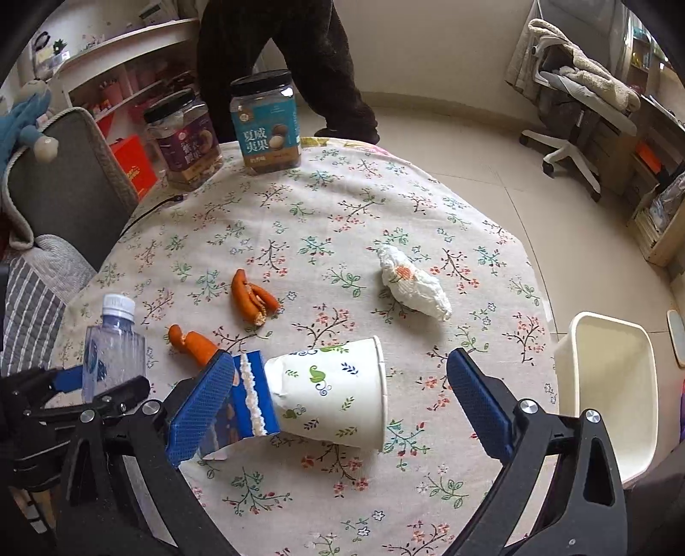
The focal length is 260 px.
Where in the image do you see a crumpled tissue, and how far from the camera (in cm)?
(413, 286), 22.3 cm

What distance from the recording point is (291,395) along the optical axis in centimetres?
15.0

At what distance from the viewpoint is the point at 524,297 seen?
23.4cm

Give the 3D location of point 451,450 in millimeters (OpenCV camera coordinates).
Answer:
(85, 133, 161)

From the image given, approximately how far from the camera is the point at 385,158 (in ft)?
1.324

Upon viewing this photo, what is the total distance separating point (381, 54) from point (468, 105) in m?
0.564

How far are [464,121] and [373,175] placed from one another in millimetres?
1257

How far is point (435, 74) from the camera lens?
1.048 metres

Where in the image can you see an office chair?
[574, 107]

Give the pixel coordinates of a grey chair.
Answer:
(64, 180)

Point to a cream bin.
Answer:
[607,385]

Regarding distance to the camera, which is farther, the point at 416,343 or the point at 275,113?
the point at 275,113

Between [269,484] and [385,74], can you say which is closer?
[269,484]

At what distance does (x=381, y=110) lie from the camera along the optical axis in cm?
122.8

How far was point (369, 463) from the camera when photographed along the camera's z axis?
16.2 centimetres

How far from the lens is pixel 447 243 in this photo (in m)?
0.285

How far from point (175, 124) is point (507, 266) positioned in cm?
48.6

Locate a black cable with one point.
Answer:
(177, 198)

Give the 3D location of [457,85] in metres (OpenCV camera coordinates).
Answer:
(0.641, -1.079, 1.067)

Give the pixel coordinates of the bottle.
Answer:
(114, 347)

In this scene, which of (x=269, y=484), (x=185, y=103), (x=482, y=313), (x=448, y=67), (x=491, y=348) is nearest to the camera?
(x=269, y=484)

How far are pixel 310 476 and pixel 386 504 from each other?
0.202ft

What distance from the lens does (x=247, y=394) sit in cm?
14.0
